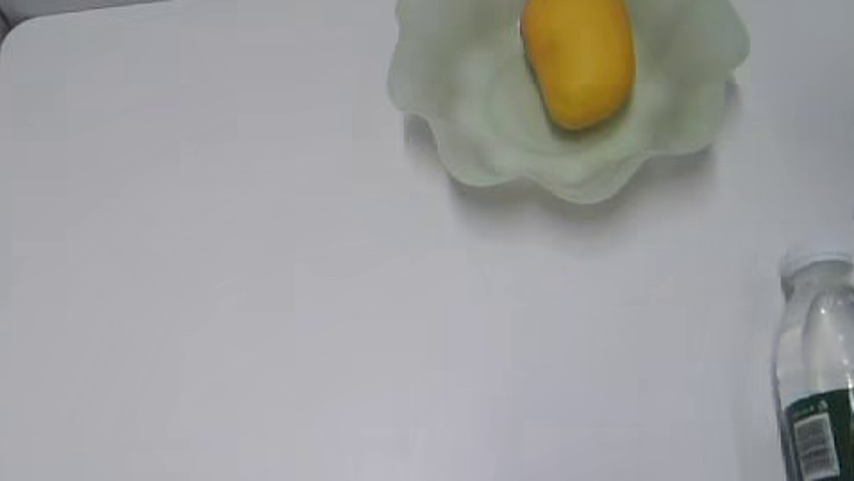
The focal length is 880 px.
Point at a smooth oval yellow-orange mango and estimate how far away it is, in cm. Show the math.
Position in the image: (574, 22)
Edges: (529, 61), (632, 26)
Apparent size = sqrt((632 - 529)^2 + (61 - 26)^2) = 109 px
Real size ≈ 6.4 cm
Depth = focal length * real size / apparent size = 880 * 6.4 / 109 = 51.7 cm
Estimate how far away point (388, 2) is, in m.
0.619
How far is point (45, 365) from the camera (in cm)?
53.2
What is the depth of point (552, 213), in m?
0.540
